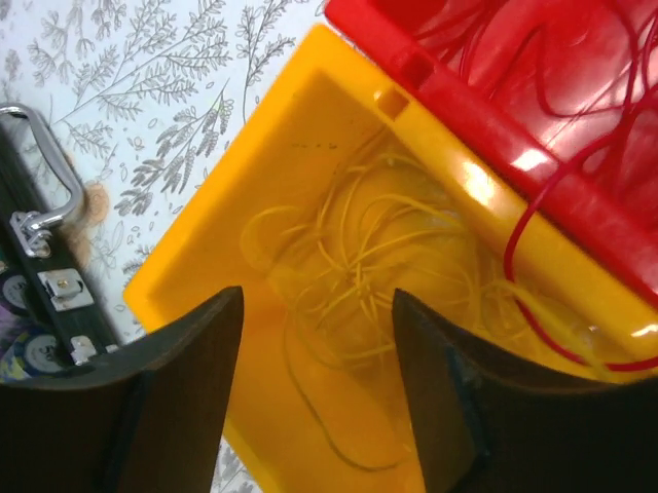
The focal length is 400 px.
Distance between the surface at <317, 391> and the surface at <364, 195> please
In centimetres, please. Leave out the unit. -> 8.9
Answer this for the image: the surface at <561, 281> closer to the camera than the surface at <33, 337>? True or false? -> true
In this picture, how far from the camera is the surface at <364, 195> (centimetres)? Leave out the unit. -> 18.7
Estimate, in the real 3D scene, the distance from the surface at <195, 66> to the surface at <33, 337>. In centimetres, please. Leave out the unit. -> 19.3
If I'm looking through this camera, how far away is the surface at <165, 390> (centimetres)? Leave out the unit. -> 7.6
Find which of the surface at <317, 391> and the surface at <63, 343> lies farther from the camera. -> surface at <63, 343>
